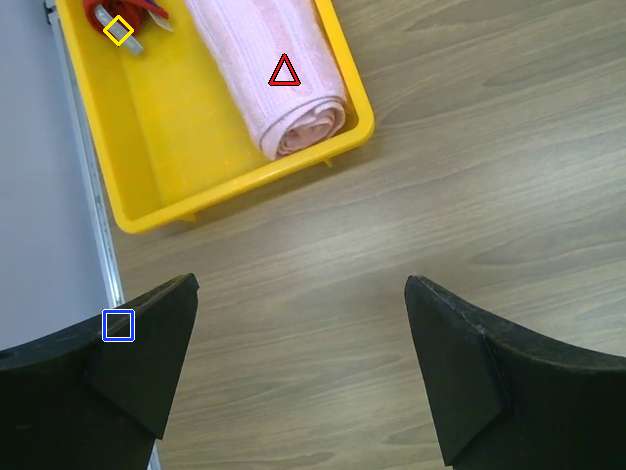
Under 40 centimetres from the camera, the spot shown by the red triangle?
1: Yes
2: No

1

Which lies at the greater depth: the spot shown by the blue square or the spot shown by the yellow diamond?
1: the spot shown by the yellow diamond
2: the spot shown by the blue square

1

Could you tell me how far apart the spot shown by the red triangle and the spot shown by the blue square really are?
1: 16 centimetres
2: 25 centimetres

2

